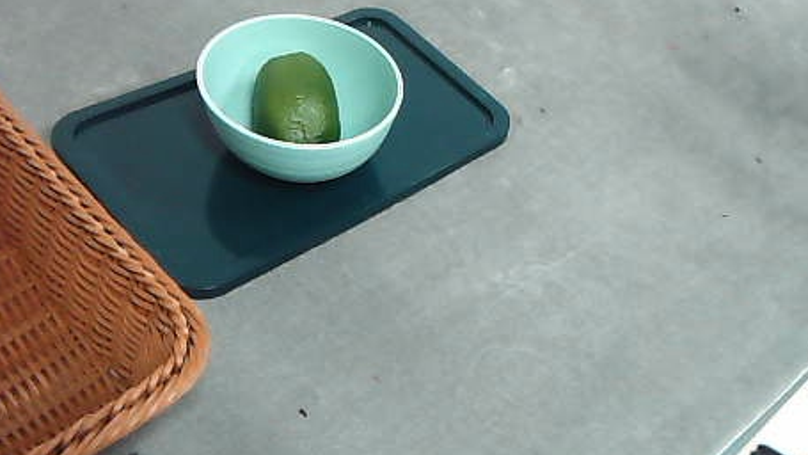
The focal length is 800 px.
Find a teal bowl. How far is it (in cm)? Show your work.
Pixel: (364, 73)
Opposite edges: (205, 49), (382, 138)
Apparent span = sqrt((382 - 205)**2 + (138 - 49)**2) = 198 px
Actual span ~ 12.1 cm
Depth = focal length * actual span / apparent span = 800 * 12.1 / 198 = 48.9 cm
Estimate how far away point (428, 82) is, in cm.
58.5
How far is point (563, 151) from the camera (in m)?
0.570
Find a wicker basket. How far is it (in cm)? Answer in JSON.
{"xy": [86, 340], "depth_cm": 40.4}
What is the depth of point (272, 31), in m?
0.514
